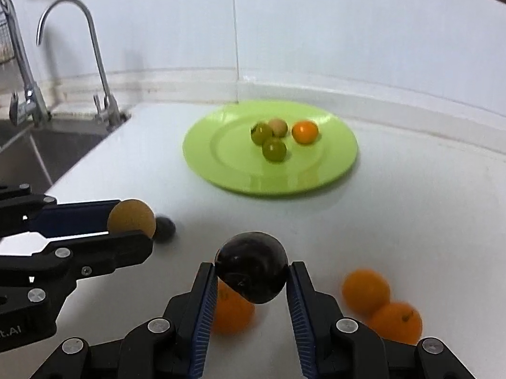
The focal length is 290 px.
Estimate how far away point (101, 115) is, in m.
0.454
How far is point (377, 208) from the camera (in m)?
0.287
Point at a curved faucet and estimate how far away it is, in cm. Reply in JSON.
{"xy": [111, 114], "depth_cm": 47.8}
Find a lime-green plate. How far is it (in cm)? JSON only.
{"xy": [219, 151], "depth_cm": 36.9}
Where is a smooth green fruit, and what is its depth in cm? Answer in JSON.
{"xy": [275, 151], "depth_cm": 33.4}
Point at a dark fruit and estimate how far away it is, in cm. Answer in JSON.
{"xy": [251, 262], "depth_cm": 10.7}
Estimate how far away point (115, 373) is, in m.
0.061
